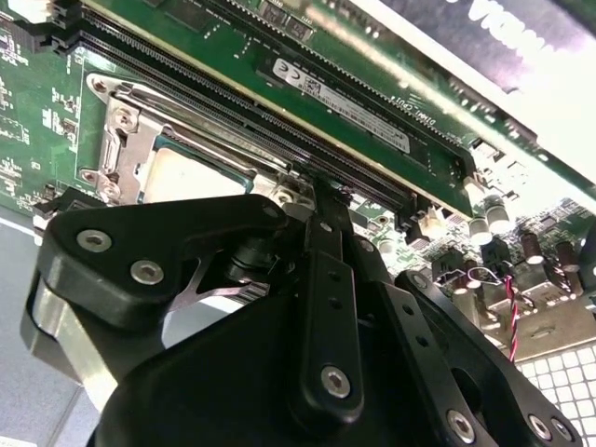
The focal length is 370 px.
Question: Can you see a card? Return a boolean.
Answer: true

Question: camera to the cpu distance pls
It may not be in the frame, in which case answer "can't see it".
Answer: roughly 15.3cm

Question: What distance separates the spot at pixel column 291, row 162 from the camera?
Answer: roughly 14.7cm

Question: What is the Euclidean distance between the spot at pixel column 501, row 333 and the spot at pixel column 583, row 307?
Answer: roughly 3.6cm

